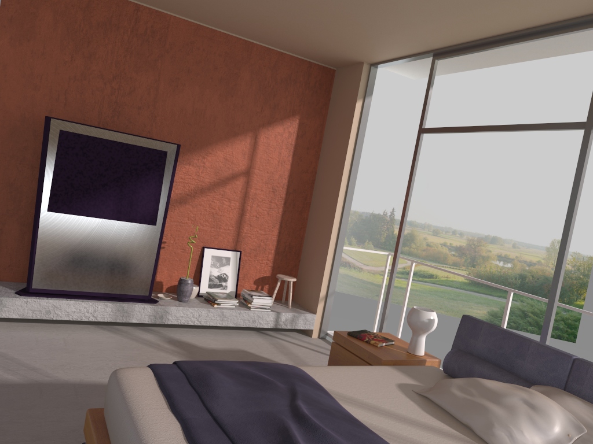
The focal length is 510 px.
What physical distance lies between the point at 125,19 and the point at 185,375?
3.85 meters

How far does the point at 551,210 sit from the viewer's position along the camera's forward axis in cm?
2110

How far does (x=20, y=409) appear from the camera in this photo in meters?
3.09

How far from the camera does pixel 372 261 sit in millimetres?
22500

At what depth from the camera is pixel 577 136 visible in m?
20.9

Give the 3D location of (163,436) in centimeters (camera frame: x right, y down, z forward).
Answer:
(-51, 83, 197)

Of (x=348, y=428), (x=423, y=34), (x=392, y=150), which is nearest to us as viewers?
(x=348, y=428)

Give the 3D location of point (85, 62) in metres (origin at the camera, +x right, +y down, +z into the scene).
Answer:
(-2.02, -1.53, 4.91)

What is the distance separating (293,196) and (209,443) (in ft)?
14.4

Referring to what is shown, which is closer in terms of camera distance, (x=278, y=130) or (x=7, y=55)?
(x=7, y=55)

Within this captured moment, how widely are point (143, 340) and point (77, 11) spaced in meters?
3.14

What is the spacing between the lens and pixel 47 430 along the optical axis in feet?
9.57

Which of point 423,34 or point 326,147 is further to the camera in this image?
point 326,147

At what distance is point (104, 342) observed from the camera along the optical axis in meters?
4.48

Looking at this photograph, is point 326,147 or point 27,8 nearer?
point 27,8

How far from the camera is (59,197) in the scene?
456cm

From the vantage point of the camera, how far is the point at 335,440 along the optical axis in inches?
82.1

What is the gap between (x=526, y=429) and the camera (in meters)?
2.44

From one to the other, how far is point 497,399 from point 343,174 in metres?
3.49

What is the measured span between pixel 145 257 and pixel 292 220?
191 cm

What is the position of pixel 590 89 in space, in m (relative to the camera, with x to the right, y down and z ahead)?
(11.89, -5.37, 20.74)

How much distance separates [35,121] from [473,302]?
66.0ft

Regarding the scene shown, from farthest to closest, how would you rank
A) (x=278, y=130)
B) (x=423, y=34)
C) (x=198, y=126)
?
(x=278, y=130) → (x=198, y=126) → (x=423, y=34)
